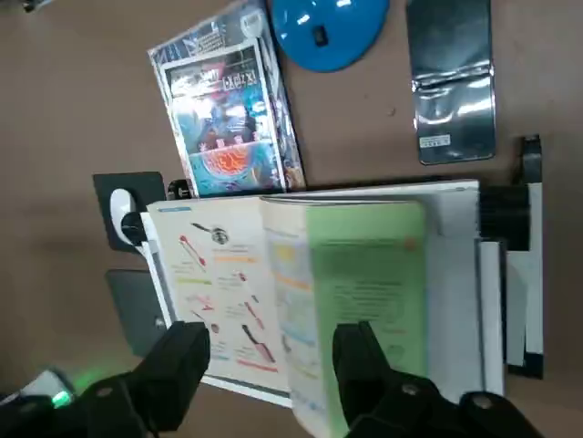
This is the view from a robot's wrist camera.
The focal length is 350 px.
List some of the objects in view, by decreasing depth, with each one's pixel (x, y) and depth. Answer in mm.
plastic wrapped magazine: [219, 80], 465 mm
open book: [271, 281], 379 mm
black plastic pouch: [452, 66], 346 mm

